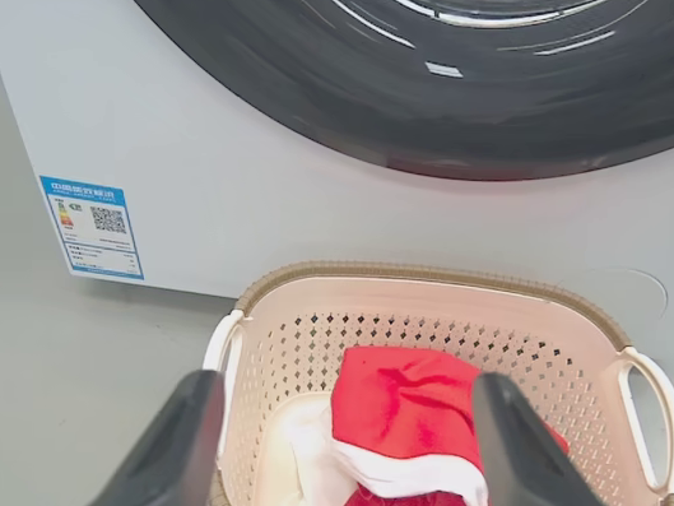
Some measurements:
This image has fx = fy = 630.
**Question:** dist the surface at [414, 228] to the blue label seen at [93, 227]? Give it in cm. Leave out the unit.
**Answer:** 26.0

**Question:** dist the basket seen at [423, 275] to the surface at [93, 222]? Give it in cm. Leave out the unit.
**Answer:** 26.9

**Question:** dist the surface at [594, 121] to the surface at [616, 115]? Give it in cm. Leave out the unit.
**Answer:** 1.2

**Question:** dist the surface at [511, 221] to the surface at [340, 110]? Give it in cm. Leave out the unit.
**Answer:** 16.6

**Question:** The blue label seen at [93, 227] — depth? Give it in cm. Leave out the unit.
**Answer:** 51.7

**Question:** How far back from the lens is the basket seen at [423, 275]? Give it in cm. Leave out the unit.
**Answer:** 44.8

**Question:** Is the distance from the camera to the surface at [93, 222] greater than the distance to the surface at [340, 110]?
**Answer:** yes

**Question:** Work out how far the surface at [511, 221] is from the camera's viewpoint. Give it in cm. Leave out the unit.
**Answer:** 45.7

